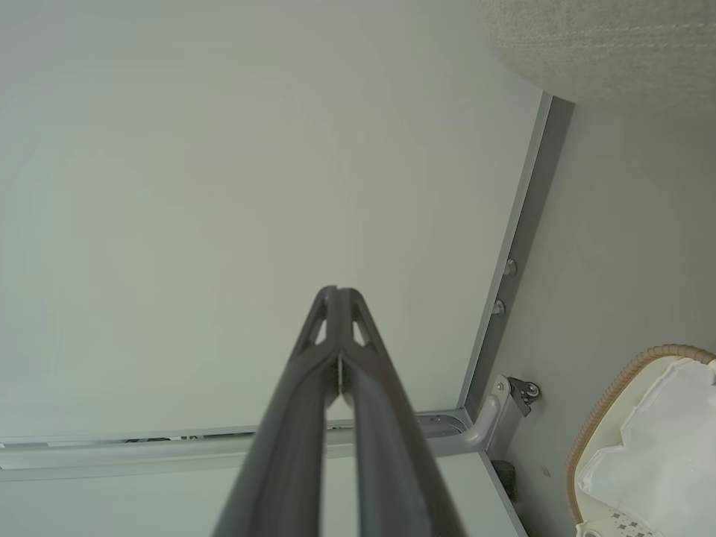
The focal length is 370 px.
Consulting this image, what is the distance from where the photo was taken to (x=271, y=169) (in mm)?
598

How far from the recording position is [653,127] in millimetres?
510

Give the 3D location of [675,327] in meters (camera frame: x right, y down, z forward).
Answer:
(0.409, 0.077, 0.492)

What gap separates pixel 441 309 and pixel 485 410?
235 mm

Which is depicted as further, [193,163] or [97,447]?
[97,447]

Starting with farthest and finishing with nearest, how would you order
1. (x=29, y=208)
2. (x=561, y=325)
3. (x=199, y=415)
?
1. (x=199, y=415)
2. (x=561, y=325)
3. (x=29, y=208)

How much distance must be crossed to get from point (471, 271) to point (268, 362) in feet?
1.545

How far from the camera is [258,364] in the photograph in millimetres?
790

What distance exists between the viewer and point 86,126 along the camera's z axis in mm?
511

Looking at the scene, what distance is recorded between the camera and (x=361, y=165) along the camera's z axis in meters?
0.619

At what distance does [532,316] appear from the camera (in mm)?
779

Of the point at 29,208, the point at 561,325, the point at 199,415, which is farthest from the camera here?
the point at 199,415

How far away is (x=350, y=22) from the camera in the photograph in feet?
1.693

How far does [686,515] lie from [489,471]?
0.425 m

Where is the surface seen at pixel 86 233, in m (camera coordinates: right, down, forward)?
(-0.464, -0.059, 0.585)

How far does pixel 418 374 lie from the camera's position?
88.5cm

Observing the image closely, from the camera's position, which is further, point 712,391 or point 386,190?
point 386,190

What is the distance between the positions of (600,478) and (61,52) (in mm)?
903

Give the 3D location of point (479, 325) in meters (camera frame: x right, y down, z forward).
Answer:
(0.267, 0.127, 0.835)

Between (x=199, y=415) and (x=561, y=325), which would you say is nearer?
(x=561, y=325)

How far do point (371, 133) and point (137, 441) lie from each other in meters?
0.889

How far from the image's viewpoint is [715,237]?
0.441 m

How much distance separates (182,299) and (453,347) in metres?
0.597
